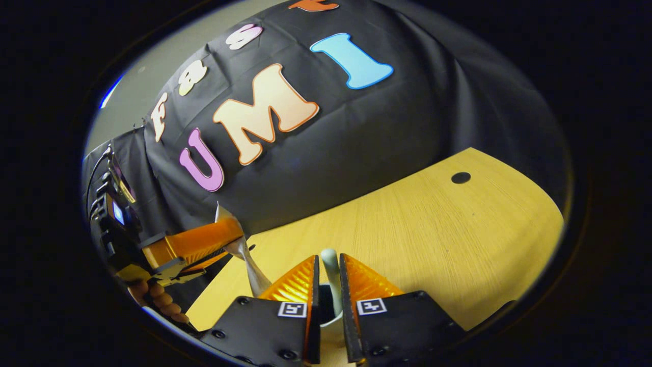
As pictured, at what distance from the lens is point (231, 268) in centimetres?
48.2

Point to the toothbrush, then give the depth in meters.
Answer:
[331,275], 0.129 meters

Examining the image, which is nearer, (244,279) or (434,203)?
(434,203)

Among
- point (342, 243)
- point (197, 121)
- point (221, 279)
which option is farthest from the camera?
point (197, 121)

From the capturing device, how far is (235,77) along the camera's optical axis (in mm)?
437

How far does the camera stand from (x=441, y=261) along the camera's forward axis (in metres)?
0.17

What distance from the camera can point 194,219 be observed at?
735 mm

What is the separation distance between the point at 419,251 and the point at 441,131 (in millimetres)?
426

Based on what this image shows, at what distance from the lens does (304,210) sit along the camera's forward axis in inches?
23.89

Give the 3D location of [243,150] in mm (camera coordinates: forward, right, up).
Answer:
(545, -309, 161)

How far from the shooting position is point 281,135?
510 millimetres

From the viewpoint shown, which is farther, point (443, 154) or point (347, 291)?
point (443, 154)

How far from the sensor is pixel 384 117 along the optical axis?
419mm

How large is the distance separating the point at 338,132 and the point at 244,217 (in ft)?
1.86

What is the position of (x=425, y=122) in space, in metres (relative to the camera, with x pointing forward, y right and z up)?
(0.396, 0.304, 0.229)

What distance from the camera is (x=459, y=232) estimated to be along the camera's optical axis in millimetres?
191

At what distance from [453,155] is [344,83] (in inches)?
16.85

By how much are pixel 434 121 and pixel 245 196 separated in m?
0.76

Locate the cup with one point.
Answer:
(327,323)
